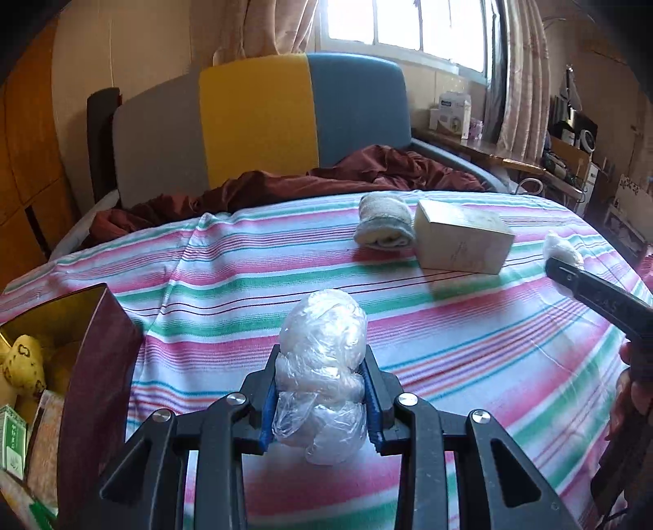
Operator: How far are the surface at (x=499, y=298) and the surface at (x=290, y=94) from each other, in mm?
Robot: 817 millimeters
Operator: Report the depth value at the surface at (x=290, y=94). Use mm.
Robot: 637 millimeters
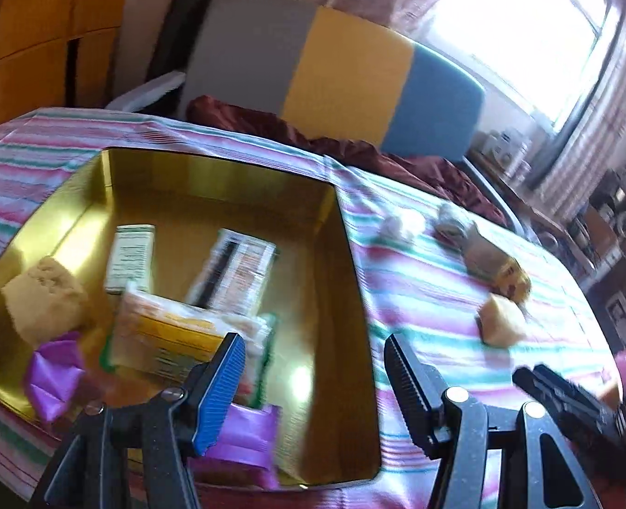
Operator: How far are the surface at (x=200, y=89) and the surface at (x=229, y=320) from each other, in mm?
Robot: 946 millimeters
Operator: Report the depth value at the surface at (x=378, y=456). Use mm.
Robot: 113 millimeters
